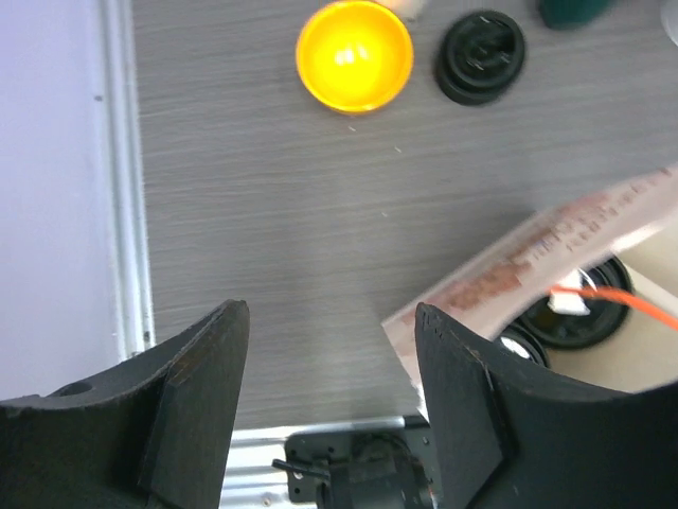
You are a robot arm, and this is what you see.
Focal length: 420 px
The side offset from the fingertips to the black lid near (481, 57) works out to 14.8 centimetres to the right.
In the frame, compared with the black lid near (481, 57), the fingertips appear lower.
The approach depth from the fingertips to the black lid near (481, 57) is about 33.4 centimetres.
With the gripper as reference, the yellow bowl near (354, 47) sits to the right.
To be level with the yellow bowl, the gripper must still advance 36.5 centimetres.
